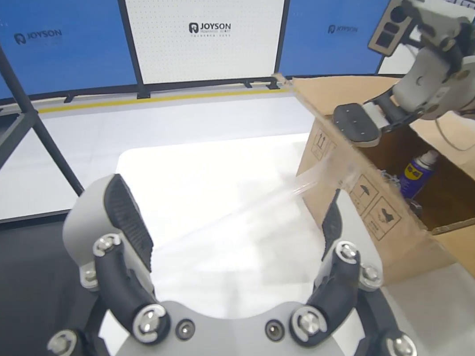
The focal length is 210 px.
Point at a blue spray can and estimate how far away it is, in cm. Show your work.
Position in the image: (418, 172)
Opposite edges: (406, 166), (427, 179)
Size in pixels = √((427 − 406)² + (179 − 166)²) = 25 px
Real size ≈ 4.2 cm
Depth = focal length × real size ÷ size in pixels = 210 × 4.2 ÷ 25 = 35.3 cm
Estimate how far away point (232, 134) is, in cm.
182.7
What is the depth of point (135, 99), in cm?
219.8
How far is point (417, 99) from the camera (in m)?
0.20
